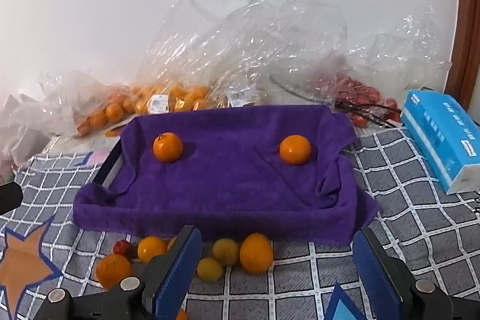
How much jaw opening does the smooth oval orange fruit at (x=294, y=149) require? ~0.04m
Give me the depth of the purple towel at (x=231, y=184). ~0.33m
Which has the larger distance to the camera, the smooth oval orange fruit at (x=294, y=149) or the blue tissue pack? the smooth oval orange fruit
